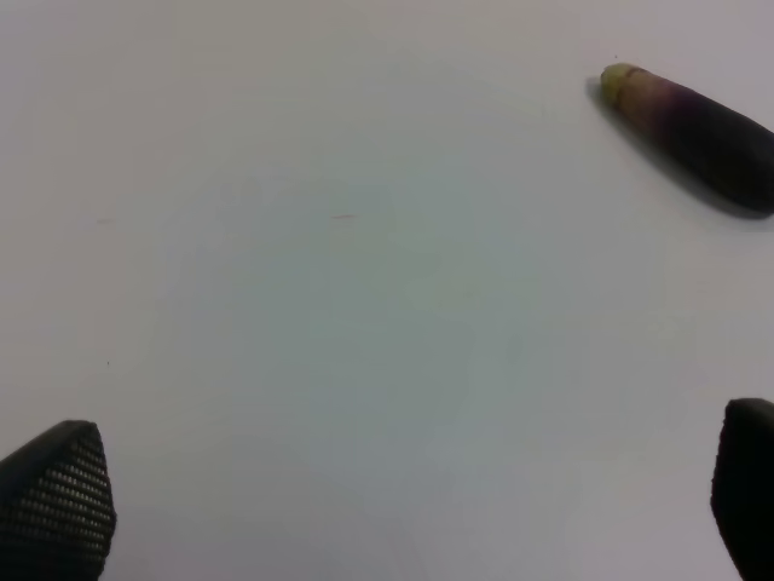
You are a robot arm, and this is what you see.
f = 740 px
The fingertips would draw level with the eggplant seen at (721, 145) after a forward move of 34.6 cm.
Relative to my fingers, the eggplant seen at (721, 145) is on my right.
